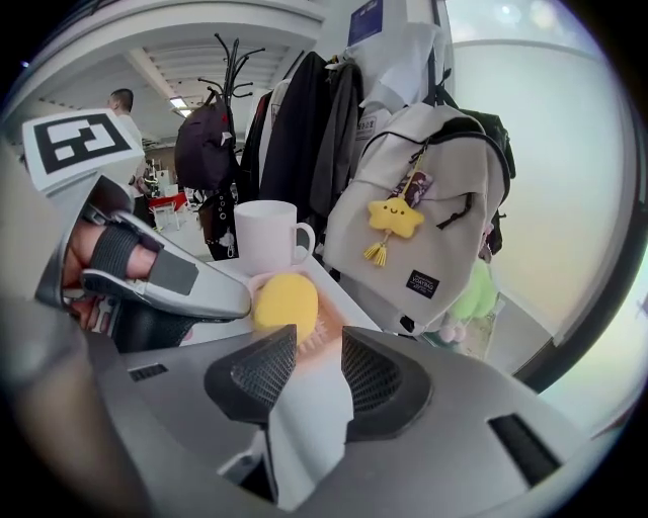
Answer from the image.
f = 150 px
Question: At what distance from the camera does the beige backpack located at (425,193) appear? Tell me briefly. Answer "None" if you can't see it.
Answer: Its depth is about 22.5 centimetres.

Question: Where in the image do you see a white cup, and how far from the camera (in centimetres)? Answer "None" if you can't see it.
Answer: (268,236), 17.1 centimetres

Question: Is the spot at pixel (255,222) more remote from the camera than the spot at pixel (200,214)? Return a boolean.
Answer: False

Question: distance camera the pink soap dish
Tell me briefly. Answer "None" if you can't see it.
Answer: I'd estimate 13.9 centimetres.

